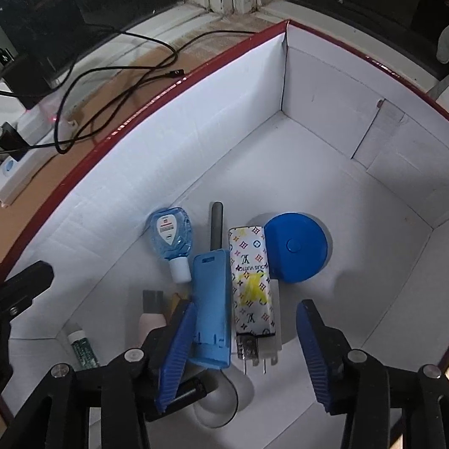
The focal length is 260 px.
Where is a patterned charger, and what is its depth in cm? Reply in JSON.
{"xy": [254, 284], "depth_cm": 15.3}
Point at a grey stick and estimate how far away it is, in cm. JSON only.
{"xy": [217, 227], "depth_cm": 19.6}
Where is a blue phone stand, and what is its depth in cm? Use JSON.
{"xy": [212, 305], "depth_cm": 16.4}
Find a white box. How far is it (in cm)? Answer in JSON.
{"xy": [392, 216], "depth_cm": 19.7}
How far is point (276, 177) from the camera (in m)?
0.210
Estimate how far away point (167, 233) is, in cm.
18.0
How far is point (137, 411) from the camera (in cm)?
5.2
